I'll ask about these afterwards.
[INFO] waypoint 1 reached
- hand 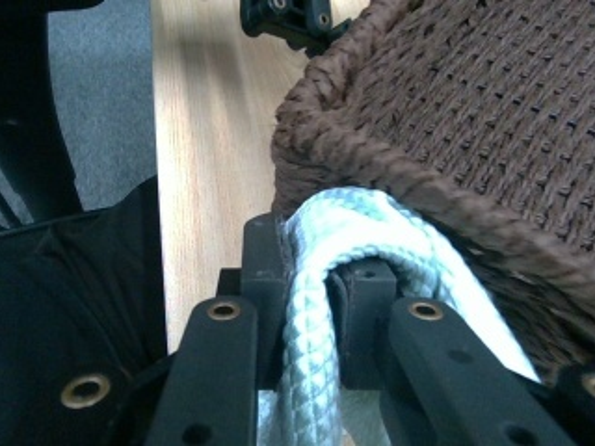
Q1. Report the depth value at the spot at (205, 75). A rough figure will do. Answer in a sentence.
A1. The camera's distance to the spot at (205, 75) comes out to 263 mm.

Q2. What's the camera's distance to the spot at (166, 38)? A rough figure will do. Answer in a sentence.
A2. Along the camera's viewing axis, the spot at (166, 38) is 277 mm out.

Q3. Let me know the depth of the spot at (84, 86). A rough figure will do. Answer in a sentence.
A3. The camera is separated from the spot at (84, 86) by 1070 mm.

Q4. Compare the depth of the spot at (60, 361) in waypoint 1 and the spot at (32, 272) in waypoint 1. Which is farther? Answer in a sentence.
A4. Comparing the spot at (60, 361) in waypoint 1 with the spot at (32, 272) in waypoint 1, the object at greater depth is the spot at (32, 272) in waypoint 1.

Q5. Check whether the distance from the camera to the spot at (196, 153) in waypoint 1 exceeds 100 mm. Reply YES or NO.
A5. YES

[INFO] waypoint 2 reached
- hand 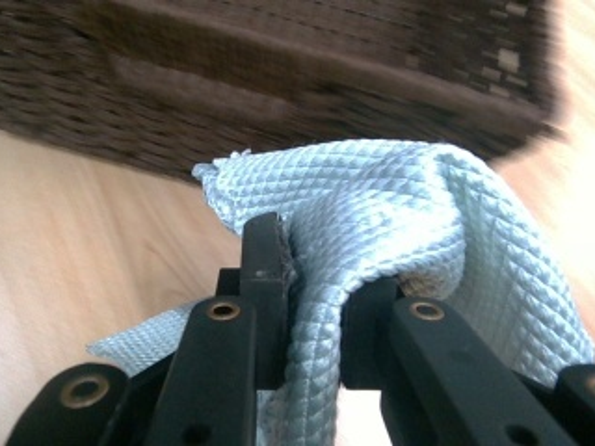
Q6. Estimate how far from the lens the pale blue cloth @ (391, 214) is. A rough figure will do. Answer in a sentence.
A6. The camera sees the pale blue cloth @ (391, 214) at a depth of 86 mm.

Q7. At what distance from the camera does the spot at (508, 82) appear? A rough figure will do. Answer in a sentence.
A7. The depth of the spot at (508, 82) is 184 mm.

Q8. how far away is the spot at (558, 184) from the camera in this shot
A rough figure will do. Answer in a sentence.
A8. The scene depth at the spot at (558, 184) is 295 mm.

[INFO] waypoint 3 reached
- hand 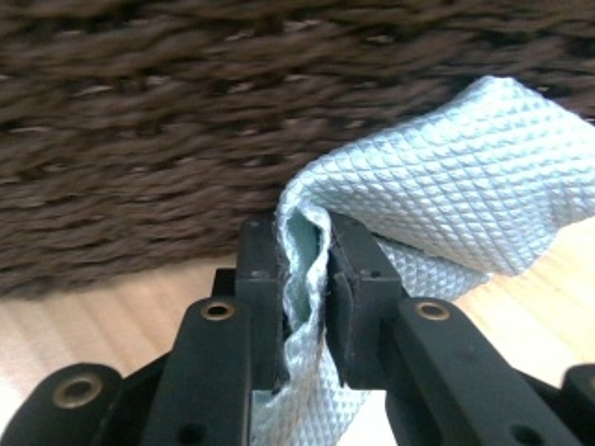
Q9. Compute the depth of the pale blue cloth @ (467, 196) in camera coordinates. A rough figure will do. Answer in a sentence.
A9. The pale blue cloth @ (467, 196) lies at roughly 85 mm from the camera.

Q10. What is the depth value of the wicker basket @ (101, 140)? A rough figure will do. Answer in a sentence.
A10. From where the picture was taken, the wicker basket @ (101, 140) is about 77 mm away.

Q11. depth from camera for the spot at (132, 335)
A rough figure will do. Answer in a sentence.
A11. The estimated depth of the spot at (132, 335) from the camera is 128 mm.

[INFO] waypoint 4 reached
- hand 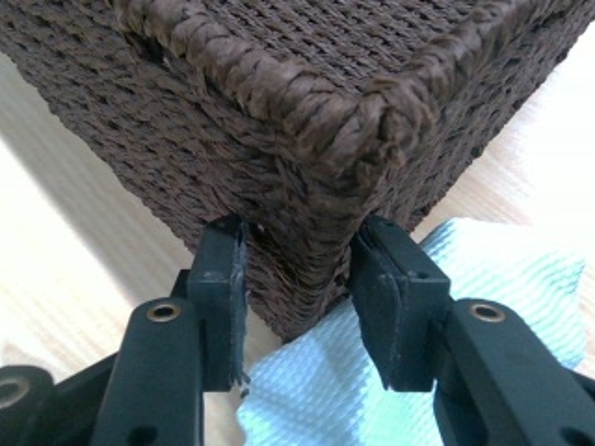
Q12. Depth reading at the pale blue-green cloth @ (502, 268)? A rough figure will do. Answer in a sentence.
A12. The distance between the lens and the pale blue-green cloth @ (502, 268) is 137 mm.

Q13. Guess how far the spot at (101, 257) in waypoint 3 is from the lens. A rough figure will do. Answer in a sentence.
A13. From the look of it, the spot at (101, 257) in waypoint 3 is 116 mm from the camera.

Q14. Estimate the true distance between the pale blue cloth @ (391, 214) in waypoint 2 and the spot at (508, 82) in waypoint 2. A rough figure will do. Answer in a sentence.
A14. The spot at (508, 82) in waypoint 2 lies at a distance from the pale blue cloth @ (391, 214) in waypoint 2 of about 136 mm.

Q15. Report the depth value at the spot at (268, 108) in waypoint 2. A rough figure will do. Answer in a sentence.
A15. The distance between the lens and the spot at (268, 108) in waypoint 2 is 172 mm.

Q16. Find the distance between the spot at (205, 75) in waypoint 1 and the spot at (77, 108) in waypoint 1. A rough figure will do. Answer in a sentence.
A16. Measured point to point, the spot at (205, 75) in waypoint 1 and the spot at (77, 108) in waypoint 1 are 957 mm apart.

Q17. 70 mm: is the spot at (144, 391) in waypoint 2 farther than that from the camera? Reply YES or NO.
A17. NO

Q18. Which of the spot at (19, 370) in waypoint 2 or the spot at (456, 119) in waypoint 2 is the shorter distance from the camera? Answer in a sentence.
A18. Looking at the spot at (19, 370) in waypoint 2 and the spot at (456, 119) in waypoint 2, what sits nearer the lens is the spot at (456, 119) in waypoint 2.

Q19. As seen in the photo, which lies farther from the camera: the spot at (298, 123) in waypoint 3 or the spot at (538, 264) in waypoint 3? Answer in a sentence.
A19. As for the spot at (298, 123) in waypoint 3 and the spot at (538, 264) in waypoint 3, the farther away is the spot at (538, 264) in waypoint 3.

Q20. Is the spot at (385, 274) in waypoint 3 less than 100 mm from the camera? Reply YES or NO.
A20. YES

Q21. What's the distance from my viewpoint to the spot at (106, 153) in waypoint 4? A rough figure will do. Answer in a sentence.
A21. Relative to the camera, the spot at (106, 153) in waypoint 4 sits at a depth of 188 mm.

